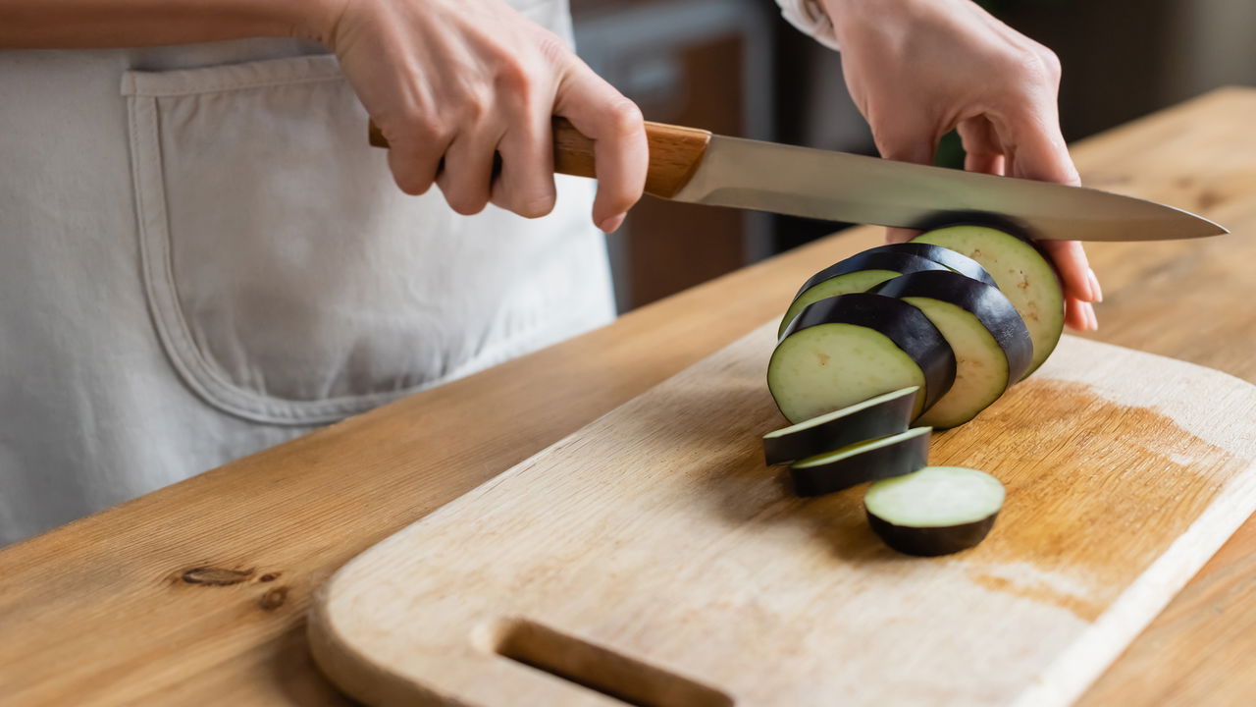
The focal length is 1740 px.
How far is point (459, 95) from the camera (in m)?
0.64
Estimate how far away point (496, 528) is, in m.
0.59
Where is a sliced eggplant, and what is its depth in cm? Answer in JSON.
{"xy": [857, 356], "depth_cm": 61.8}
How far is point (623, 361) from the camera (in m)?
0.74
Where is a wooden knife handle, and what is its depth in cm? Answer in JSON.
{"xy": [658, 136], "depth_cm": 67.0}
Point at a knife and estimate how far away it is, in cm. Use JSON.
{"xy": [871, 188], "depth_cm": 68.3}
